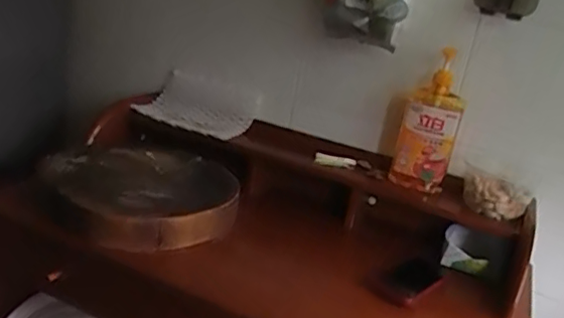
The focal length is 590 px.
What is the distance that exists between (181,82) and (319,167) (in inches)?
16.73

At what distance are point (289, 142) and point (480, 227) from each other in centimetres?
42.8

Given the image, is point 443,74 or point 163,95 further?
point 163,95

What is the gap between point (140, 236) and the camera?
35.62 inches

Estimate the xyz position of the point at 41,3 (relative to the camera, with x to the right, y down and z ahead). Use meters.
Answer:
(-0.511, -0.331, 1.246)

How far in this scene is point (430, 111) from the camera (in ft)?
3.482

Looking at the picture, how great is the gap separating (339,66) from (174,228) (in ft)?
1.535

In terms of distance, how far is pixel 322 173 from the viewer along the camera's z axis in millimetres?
1182

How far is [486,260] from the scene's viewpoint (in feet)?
3.338

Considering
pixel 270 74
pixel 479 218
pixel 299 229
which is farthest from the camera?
pixel 270 74

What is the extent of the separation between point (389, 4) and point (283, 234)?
475 mm

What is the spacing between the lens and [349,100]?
1.177 metres

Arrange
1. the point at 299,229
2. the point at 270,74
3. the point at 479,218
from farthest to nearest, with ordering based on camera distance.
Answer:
the point at 270,74
the point at 299,229
the point at 479,218

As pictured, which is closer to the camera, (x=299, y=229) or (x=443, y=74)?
(x=443, y=74)

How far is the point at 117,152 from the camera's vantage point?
110.7cm

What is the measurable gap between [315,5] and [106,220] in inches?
22.99

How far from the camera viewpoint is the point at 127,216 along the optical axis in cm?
91.6

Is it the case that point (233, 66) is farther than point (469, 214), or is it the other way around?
point (233, 66)

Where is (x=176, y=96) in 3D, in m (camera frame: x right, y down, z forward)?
(-0.239, -0.143, 1.329)

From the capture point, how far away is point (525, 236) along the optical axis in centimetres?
100.0

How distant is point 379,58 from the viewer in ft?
3.553

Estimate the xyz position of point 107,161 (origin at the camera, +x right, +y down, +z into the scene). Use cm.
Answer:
(-32.2, 0.5, 107.8)

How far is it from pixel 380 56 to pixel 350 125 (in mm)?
175
